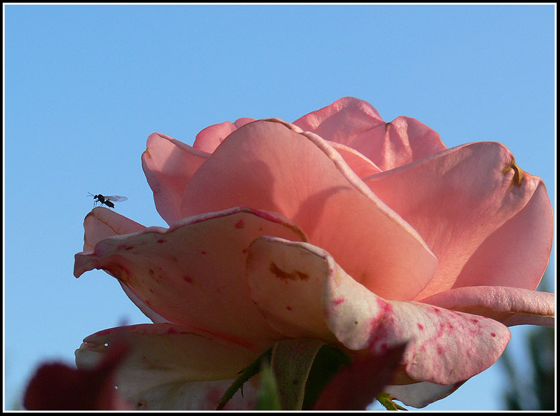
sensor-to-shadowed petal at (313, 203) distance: 6.5 inches
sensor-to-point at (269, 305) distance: 6.3 inches
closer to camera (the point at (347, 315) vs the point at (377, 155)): the point at (347, 315)
